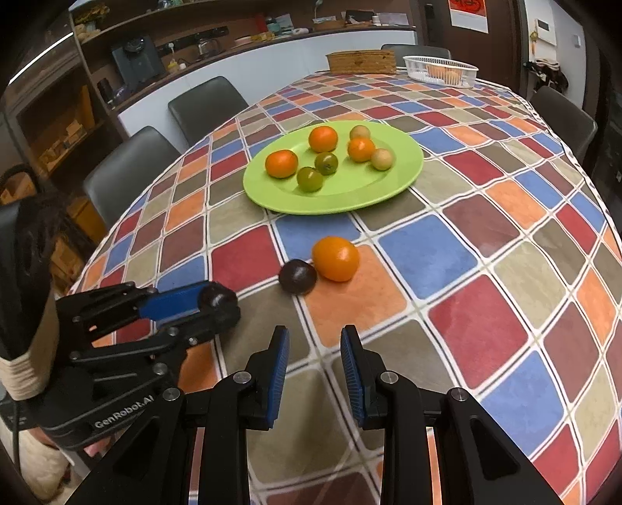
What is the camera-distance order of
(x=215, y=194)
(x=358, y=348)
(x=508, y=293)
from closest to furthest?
(x=358, y=348)
(x=508, y=293)
(x=215, y=194)

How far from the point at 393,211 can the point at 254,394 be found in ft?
0.658

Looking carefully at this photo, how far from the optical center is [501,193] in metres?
0.206

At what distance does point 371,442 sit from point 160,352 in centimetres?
12.9

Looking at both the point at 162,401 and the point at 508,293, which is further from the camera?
the point at 508,293

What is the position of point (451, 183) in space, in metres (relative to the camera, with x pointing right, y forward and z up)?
(0.155, 0.228, 0.096)

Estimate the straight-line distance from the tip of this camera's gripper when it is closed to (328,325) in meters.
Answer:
0.041

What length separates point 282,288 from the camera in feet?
0.640

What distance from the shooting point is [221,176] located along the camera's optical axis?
34.3 centimetres

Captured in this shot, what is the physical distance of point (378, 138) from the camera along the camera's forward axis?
0.941 feet

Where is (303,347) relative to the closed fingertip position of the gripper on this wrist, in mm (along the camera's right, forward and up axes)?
(-9, 34, -19)

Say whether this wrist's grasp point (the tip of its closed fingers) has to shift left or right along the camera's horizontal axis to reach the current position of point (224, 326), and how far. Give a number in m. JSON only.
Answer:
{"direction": "left", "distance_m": 0.059}

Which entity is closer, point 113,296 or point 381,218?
point 113,296

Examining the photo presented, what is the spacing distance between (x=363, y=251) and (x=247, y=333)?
0.117 m

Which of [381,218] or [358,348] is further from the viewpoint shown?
[381,218]

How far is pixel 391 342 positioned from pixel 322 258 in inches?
3.07

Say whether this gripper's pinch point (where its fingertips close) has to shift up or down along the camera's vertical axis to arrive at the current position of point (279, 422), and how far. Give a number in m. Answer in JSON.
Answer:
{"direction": "down", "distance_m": 0.066}

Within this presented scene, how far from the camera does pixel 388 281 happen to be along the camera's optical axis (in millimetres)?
178

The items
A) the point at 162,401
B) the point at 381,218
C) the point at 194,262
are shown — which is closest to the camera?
the point at 162,401

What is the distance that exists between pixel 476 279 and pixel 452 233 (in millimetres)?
50

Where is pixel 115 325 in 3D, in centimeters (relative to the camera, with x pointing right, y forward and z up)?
(-13.7, 11.9, -3.9)

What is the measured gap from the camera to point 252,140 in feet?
1.337

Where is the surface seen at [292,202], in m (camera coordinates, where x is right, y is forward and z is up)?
(-0.021, 0.230, 0.064)

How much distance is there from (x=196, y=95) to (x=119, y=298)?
1.143m

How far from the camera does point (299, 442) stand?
12.3 cm

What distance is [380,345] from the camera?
152 mm

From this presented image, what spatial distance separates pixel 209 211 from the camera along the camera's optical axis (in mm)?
289
